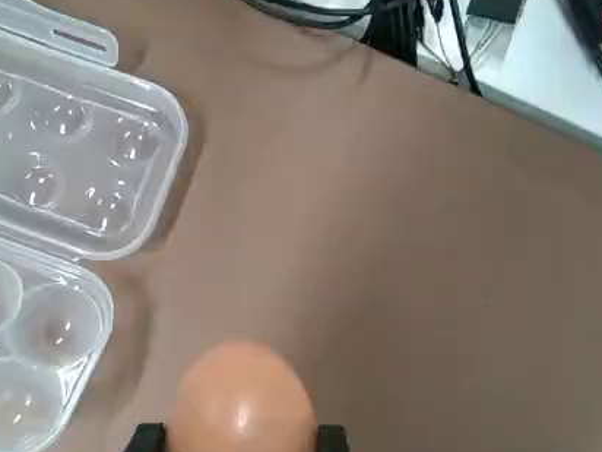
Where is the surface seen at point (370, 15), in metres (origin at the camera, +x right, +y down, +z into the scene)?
(0.043, -0.132, 0.368)

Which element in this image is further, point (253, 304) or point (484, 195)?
point (484, 195)

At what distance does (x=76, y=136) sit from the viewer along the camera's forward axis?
0.344m

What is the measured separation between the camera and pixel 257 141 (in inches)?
14.16

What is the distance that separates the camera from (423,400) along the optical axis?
342 millimetres

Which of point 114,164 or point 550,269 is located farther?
point 550,269

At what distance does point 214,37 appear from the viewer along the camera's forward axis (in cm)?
36.8

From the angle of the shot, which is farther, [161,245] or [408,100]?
[408,100]

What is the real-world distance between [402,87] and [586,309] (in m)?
0.184

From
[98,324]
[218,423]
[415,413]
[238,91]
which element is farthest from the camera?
[238,91]

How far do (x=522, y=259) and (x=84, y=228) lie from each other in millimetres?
272

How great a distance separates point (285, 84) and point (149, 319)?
0.170m

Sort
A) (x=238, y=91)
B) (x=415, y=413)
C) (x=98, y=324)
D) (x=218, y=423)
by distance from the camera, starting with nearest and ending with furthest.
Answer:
1. (x=218, y=423)
2. (x=98, y=324)
3. (x=415, y=413)
4. (x=238, y=91)

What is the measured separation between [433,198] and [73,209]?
0.222 meters

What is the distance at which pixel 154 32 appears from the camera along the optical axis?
36.4cm

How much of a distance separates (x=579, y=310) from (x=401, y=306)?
0.115 meters

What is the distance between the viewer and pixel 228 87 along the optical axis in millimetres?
364

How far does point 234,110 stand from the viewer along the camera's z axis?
361 millimetres

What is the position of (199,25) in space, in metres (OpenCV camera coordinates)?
(-0.065, -0.128, 0.369)

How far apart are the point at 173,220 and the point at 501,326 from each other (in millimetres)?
214

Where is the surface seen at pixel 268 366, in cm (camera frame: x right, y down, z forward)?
(-0.9, 3.9, 15.4)

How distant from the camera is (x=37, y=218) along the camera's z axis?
332mm

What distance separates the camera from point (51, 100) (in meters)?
0.346
